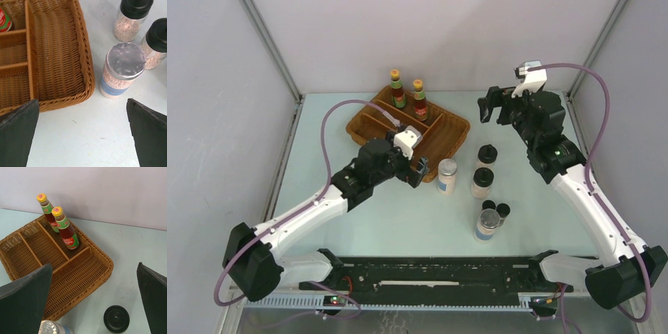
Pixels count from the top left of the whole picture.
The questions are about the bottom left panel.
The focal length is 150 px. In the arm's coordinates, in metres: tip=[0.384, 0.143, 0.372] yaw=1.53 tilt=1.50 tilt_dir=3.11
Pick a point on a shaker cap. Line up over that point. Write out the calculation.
Shaker cap: at (116, 318)
Going straight down, the gripper lands at: (107, 318)
Error right in the picture ≈ 0.020 m
Error up in the picture ≈ -0.003 m
Picture right, in the arm's axes = (cos(yaw), sin(yaw)) = (cos(1.53), sin(1.53)) = (0.041, 0.999)
Picture up, in the arm's axes = (-sin(yaw), cos(yaw)) = (-0.999, 0.041)
Move = error right × picture right + error up × picture up = 0.020 × (0.041, 0.999) + (-0.003) × (-0.999, 0.041) = (0.004, 0.020) m
Goal = tip + move = (0.384, 0.143) + (0.004, 0.020) = (0.388, 0.163) m
Distance to move = √(0.004² + 0.020²) = 0.02040 m
Lined up to begin with (within 0.02 m)? 0.02040 ≥ 0.02, so no
